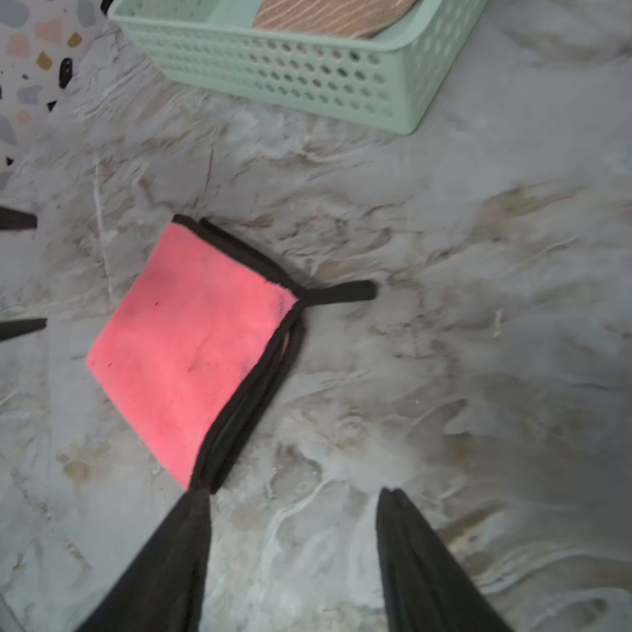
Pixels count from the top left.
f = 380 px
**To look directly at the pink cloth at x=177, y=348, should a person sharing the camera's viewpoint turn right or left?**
left

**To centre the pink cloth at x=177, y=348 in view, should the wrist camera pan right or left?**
left

